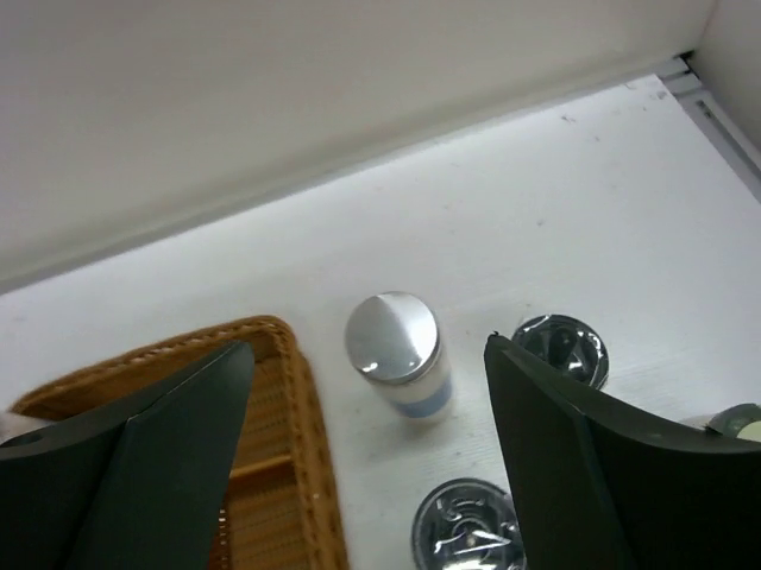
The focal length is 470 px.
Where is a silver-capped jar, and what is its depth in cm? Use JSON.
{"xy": [395, 347], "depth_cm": 27.7}
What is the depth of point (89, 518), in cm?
6.8
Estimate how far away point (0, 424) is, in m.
0.309
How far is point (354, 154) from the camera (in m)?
0.553
